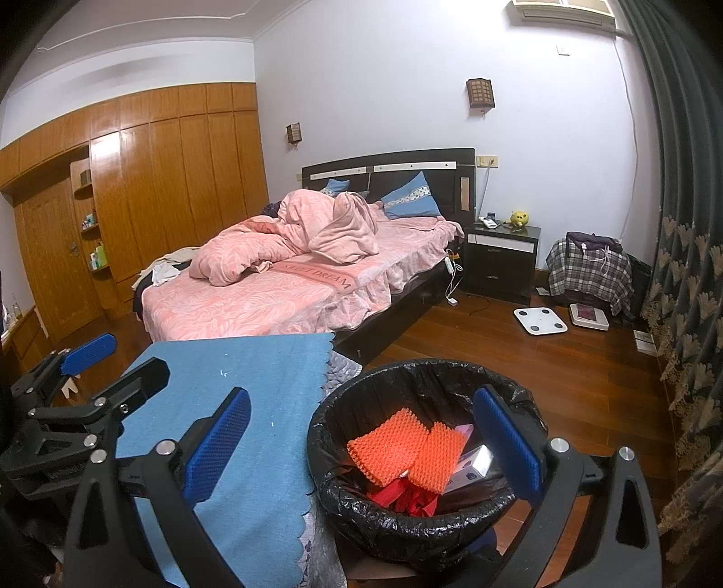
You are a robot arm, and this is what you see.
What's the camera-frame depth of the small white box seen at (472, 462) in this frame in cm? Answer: Approx. 35 cm.
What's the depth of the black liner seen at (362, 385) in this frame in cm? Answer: Approx. 48 cm.
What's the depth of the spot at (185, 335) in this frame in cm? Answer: Approx. 80 cm.
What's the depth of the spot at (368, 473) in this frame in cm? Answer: Approx. 37 cm.
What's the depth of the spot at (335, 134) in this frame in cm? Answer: Approx. 246 cm.
